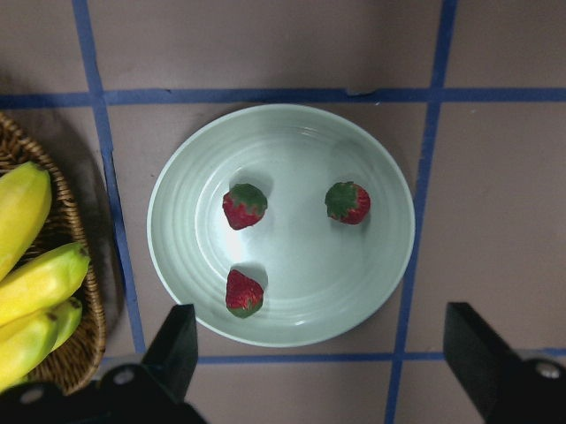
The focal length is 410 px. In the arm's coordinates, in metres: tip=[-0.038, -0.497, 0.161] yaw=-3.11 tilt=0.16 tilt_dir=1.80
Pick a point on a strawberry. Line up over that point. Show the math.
Strawberry: pixel (347, 200)
Spot straight below the gripper: (302, 184)
Error right in the image ≈ 0.030 m
Error up in the image ≈ -0.006 m
Image right, in the arm's axes = (cos(yaw), sin(yaw)) = (cos(-3.11), sin(-3.11)) = (-1.000, -0.032)
Image up, in the arm's axes = (-sin(yaw), cos(yaw)) = (0.032, -1.000)
Move = error right * image right + error up * image up = 0.030 * (-1.000, -0.032) + (-0.006) * (0.032, -1.000) = (-0.030, 0.005) m
Goal = tip + move = (-0.038, -0.497) + (-0.030, 0.005) = (-0.068, -0.492) m
Length of the move = sqrt((-0.030)^2 + 0.005^2) = 0.030 m
Lined up before the move (within 0.02 m)? 0.030 >= 0.02, so no
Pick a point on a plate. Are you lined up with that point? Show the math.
Plate: pixel (327, 273)
Spot straight below the gripper: (302, 184)
Error right in the image ≈ 0.020 m
Error up in the image ≈ -0.079 m
Image right, in the arm's axes = (cos(yaw), sin(yaw)) = (cos(-3.11), sin(-3.11)) = (-1.000, -0.032)
Image up, in the arm's axes = (-sin(yaw), cos(yaw)) = (0.032, -1.000)
Move = error right * image right + error up * image up = 0.020 * (-1.000, -0.032) + (-0.079) * (0.032, -1.000) = (-0.023, 0.078) m
Goal = tip + move = (-0.038, -0.497) + (-0.023, 0.078) = (-0.061, -0.419) m
Length of the move = sqrt((-0.023)^2 + 0.078^2) = 0.081 m
Lined up (within 0.02 m)? 0.081 >= 0.02, so no
